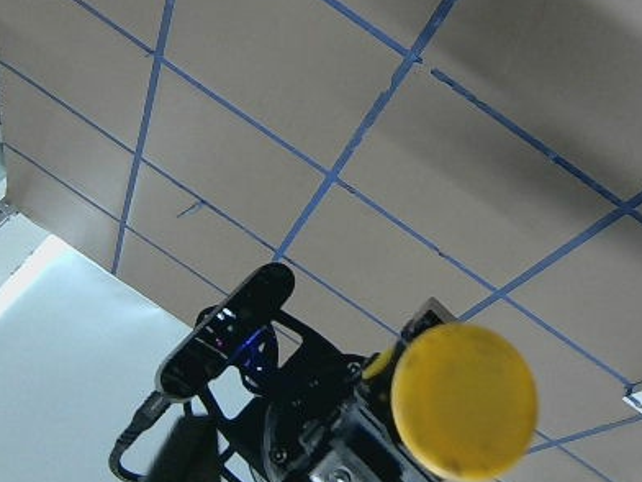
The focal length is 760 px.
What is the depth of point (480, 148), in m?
0.729
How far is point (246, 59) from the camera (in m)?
0.796
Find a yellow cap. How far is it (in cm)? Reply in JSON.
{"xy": [464, 386], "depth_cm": 24.0}
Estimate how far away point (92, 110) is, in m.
1.025
